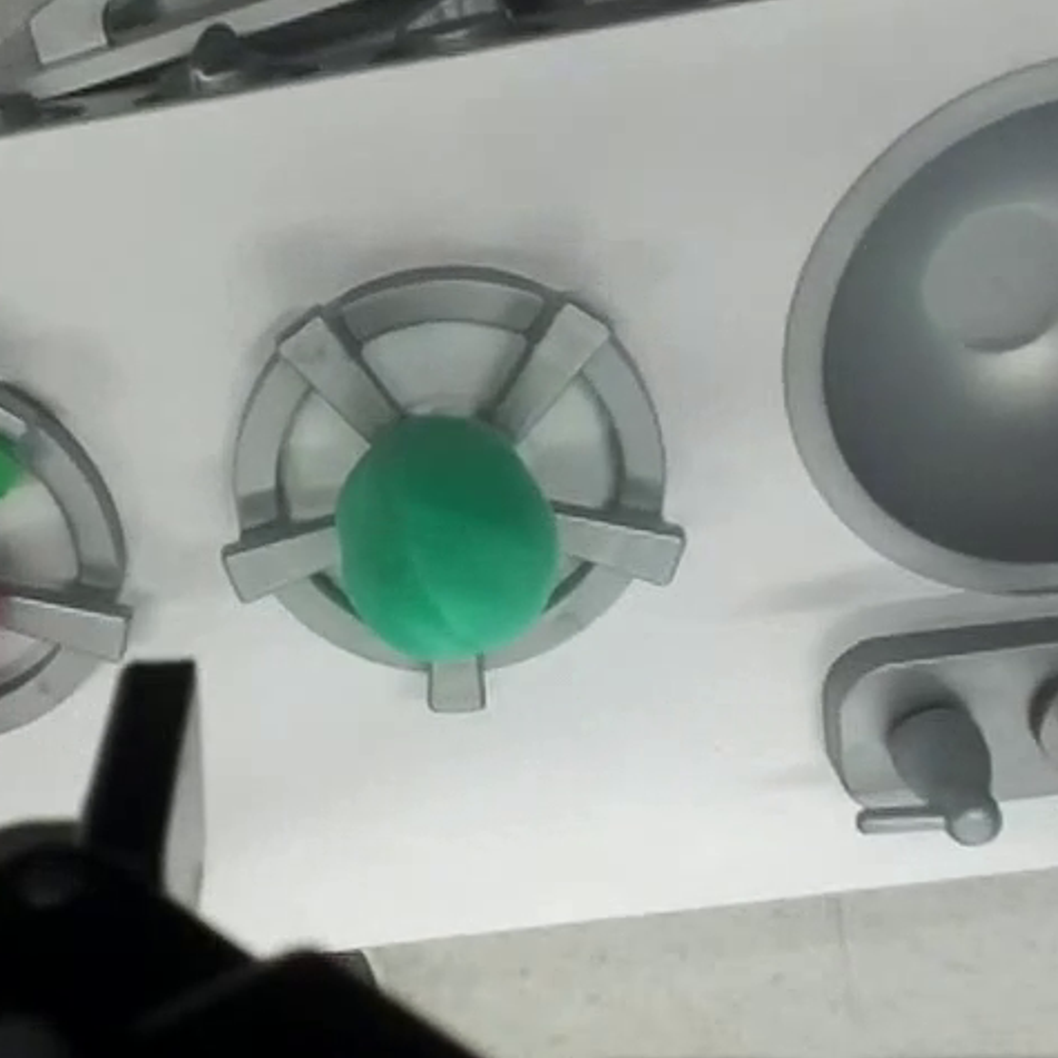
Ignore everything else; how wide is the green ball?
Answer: 6.3 cm
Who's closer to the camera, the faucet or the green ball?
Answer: The green ball
